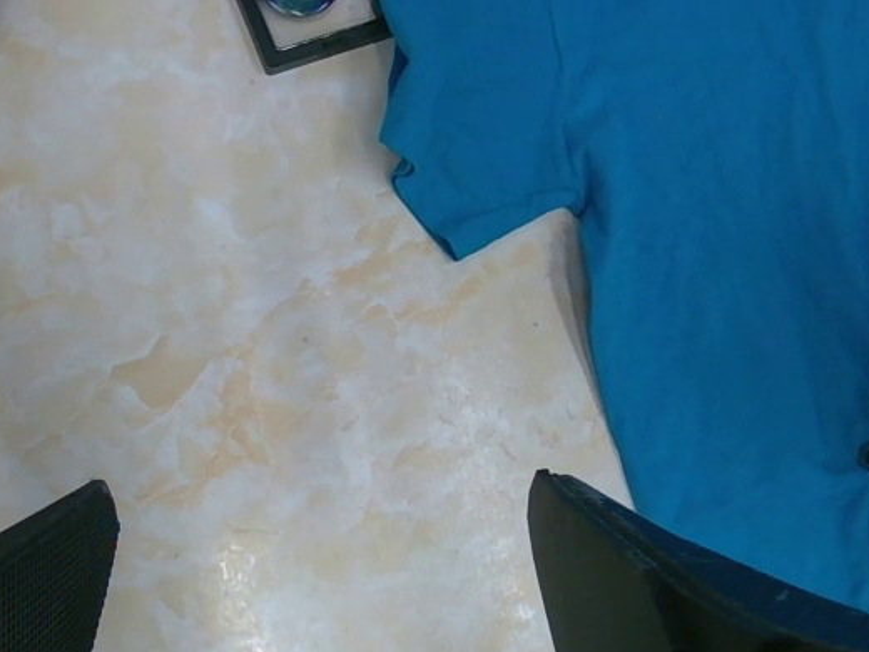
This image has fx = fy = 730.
Along the approach axis, how far is the T-shirt @ <774, 144> ahead of the jaws? Reply in plain English.
Along the tool axis, the T-shirt @ <774, 144> sits beyond the tool tip by 27.9 centimetres.
If I wanted my jaws lined up with the T-shirt @ <774, 144>, how far would I slide sideways? Reply in plain English.
With respect to the gripper tips, the lateral displacement of the T-shirt @ <774, 144> is 24.3 centimetres right.
